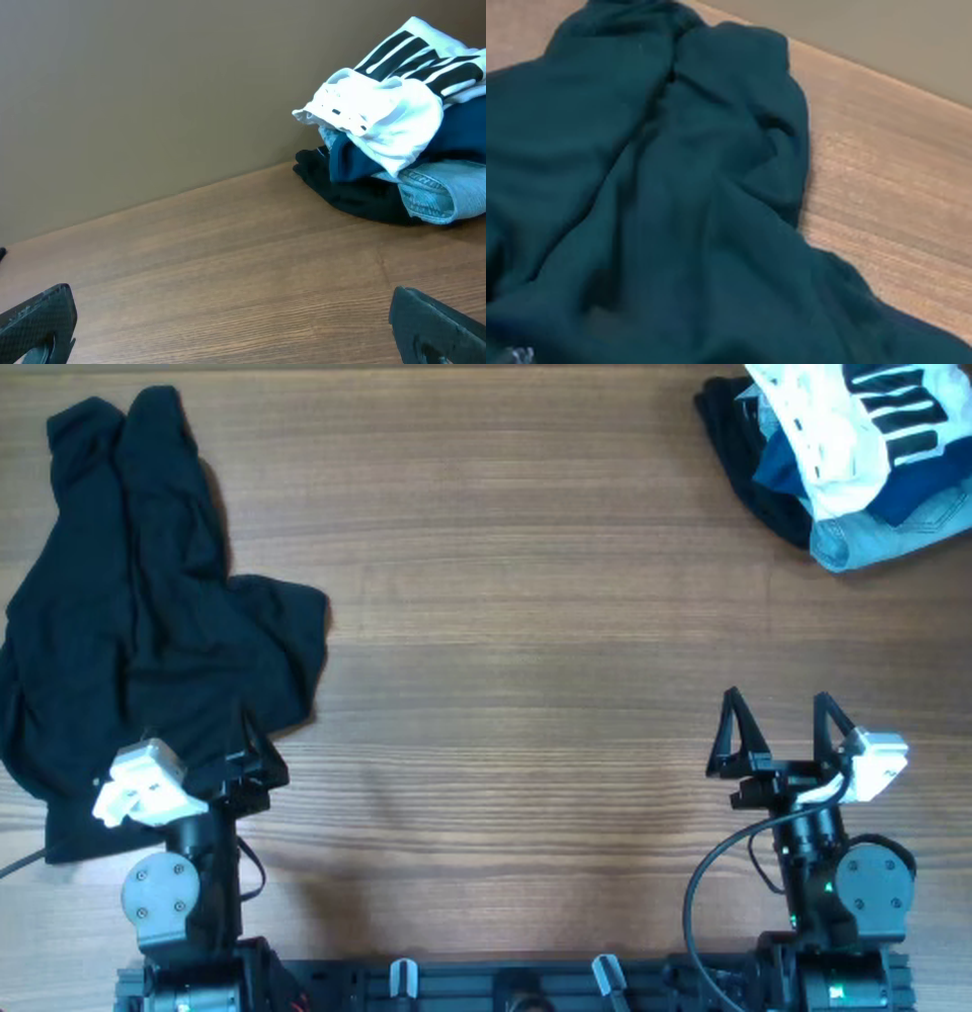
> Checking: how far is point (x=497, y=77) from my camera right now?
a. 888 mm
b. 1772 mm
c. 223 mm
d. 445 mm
d
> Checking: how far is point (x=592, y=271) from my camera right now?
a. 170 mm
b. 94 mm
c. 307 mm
c
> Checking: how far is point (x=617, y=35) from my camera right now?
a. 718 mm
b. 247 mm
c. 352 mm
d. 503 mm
d
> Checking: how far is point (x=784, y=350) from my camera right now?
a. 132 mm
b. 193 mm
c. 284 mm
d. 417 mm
c
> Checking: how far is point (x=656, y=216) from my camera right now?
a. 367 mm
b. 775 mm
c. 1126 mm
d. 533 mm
a
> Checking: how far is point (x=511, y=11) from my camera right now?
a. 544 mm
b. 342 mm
a
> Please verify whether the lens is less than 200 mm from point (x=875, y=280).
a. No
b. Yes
a
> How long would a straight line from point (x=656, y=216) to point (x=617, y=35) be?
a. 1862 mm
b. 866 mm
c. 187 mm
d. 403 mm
c
